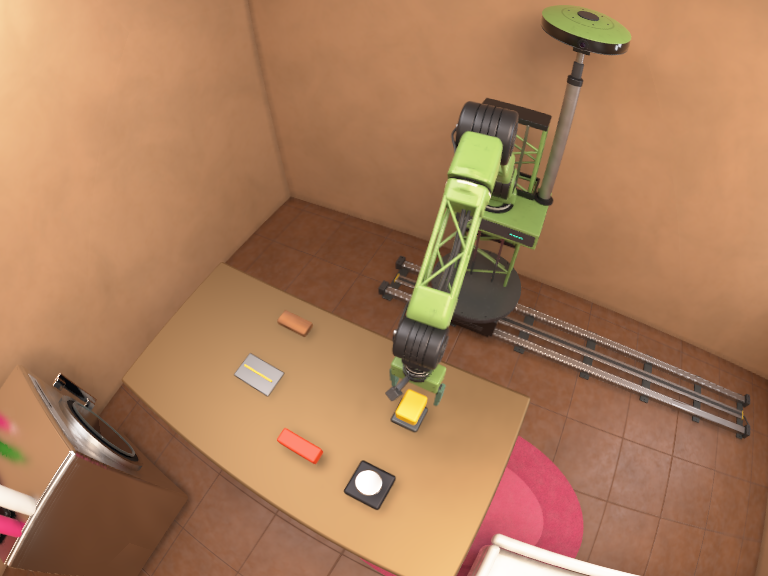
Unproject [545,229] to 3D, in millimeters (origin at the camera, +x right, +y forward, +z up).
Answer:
(911, 1978, 330)

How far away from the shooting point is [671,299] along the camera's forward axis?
1.80 meters

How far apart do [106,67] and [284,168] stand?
5.230ft

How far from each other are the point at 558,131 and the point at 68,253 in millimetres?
2204

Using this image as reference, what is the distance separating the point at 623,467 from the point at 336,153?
8.218ft

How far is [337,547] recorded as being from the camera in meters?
1.40

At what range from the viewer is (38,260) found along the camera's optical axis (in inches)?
47.85

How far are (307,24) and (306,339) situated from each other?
5.542 ft

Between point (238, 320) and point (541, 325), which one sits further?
point (541, 325)

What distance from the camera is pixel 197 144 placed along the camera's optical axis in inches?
74.10

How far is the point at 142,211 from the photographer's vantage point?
1.71m

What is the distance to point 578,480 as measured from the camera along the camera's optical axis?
1.52 m

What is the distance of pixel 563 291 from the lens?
2.23m

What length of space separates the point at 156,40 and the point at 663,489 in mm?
3447

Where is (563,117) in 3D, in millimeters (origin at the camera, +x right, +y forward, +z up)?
(643, 1152, 611)

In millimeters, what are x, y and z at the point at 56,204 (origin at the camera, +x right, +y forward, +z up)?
(-1483, 1225, 378)

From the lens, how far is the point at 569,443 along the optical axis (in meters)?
1.64

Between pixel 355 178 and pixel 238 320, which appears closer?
pixel 238 320

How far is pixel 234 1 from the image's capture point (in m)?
1.60

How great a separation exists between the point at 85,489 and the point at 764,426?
3.64 m

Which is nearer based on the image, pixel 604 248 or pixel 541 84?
pixel 541 84
